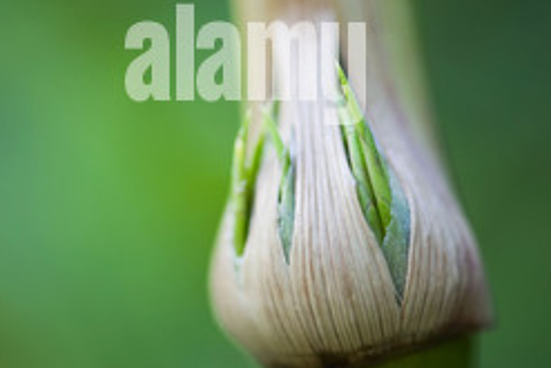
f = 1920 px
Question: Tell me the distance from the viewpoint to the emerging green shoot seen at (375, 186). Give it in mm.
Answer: about 158mm

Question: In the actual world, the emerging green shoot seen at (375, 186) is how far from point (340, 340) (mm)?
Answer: about 14mm

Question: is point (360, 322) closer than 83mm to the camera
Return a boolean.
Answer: false

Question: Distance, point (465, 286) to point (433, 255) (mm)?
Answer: about 6mm

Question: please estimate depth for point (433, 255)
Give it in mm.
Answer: about 160mm

